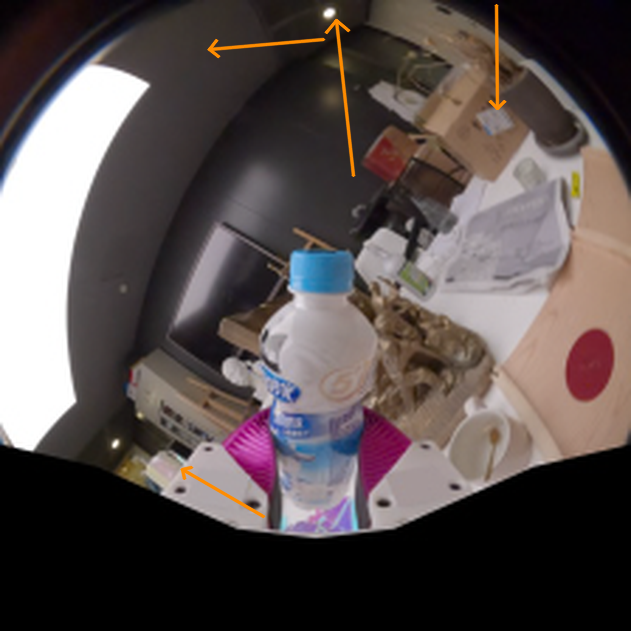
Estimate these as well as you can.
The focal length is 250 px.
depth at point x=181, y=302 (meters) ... 2.42
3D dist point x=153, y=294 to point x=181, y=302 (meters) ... 0.52
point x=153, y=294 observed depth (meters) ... 2.51
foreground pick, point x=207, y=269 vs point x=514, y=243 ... point x=514, y=243
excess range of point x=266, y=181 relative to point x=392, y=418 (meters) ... 1.68
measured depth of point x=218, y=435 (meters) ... 2.57
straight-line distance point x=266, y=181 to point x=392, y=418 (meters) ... 2.32
